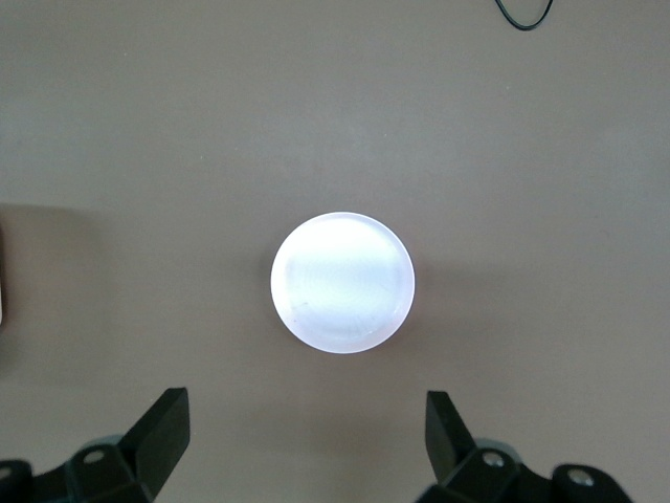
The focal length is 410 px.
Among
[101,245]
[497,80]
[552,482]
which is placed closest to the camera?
[552,482]

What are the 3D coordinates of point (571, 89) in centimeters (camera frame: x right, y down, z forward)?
(28.8, -20.2, 49.5)

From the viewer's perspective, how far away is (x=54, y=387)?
57.9 centimetres

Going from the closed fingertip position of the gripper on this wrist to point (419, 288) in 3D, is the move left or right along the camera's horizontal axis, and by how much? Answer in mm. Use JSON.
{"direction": "right", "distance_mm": 118}

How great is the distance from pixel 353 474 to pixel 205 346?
0.903 feet

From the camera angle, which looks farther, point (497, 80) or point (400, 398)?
point (400, 398)

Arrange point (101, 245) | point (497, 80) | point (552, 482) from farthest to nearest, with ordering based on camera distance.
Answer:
point (101, 245) > point (497, 80) > point (552, 482)

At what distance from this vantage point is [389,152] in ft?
1.69

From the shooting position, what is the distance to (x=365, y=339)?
0.54 metres

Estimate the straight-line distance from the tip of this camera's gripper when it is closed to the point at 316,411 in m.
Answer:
0.43

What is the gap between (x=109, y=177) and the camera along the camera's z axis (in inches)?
21.25

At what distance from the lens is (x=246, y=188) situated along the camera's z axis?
0.53 meters

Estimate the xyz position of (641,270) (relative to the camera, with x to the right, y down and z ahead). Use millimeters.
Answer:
(390, 23, 516)

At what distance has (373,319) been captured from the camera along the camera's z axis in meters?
0.54

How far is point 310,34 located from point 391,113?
0.14 meters

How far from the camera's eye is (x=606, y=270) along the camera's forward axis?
20.41 inches

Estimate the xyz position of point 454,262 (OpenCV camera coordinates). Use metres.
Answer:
(0.153, 0.012, 0.528)

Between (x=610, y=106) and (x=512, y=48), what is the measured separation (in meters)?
0.14

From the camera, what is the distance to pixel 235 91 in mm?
517

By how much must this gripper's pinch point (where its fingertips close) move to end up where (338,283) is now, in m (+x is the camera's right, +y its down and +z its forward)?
(0.012, -0.020, 0.372)

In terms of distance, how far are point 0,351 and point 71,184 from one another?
0.877 ft

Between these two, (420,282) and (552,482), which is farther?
(420,282)

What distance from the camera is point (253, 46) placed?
0.51m

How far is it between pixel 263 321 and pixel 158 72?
1.155 feet

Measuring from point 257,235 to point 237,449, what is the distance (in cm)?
30.8

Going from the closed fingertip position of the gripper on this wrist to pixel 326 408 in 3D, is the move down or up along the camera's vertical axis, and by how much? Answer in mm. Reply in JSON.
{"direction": "down", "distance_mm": 155}

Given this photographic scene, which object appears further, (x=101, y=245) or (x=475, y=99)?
(x=101, y=245)
